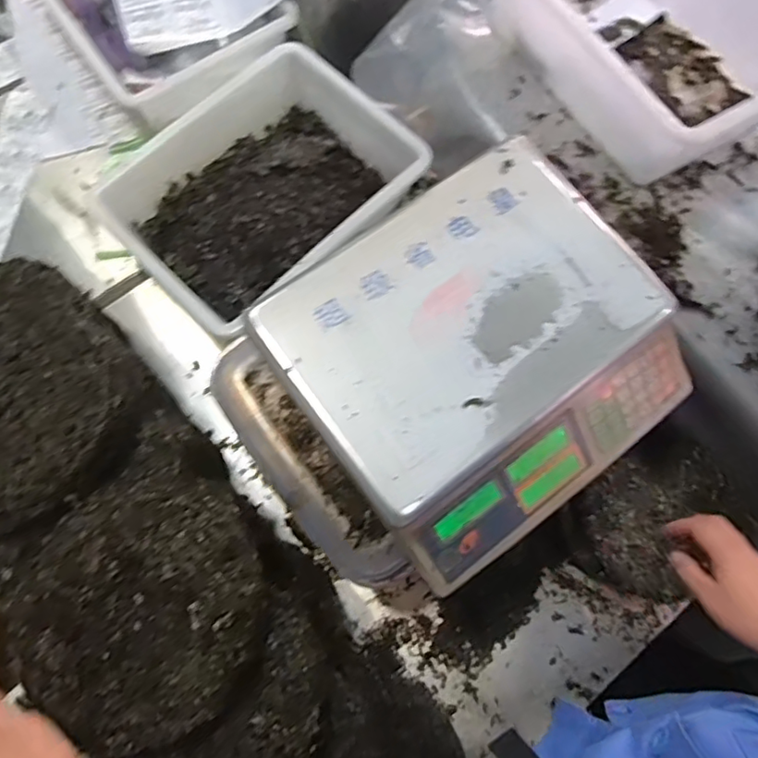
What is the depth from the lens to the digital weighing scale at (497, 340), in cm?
55.5
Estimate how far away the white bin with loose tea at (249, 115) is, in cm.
76.6
